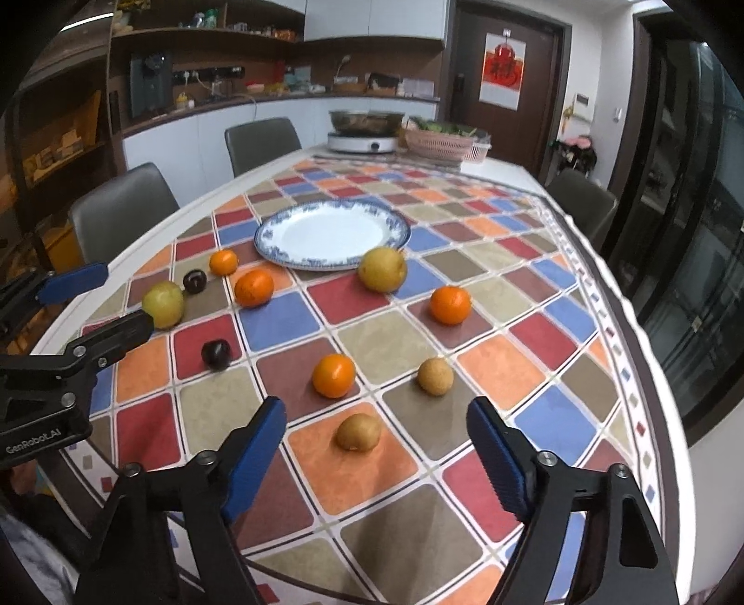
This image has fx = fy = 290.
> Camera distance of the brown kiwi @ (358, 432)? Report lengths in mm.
169 mm
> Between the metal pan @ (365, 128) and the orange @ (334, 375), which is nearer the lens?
The orange
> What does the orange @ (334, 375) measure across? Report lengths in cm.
3 cm
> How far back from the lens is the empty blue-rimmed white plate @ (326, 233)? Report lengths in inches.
15 in
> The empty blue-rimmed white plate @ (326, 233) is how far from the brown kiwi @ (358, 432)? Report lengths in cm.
30 cm
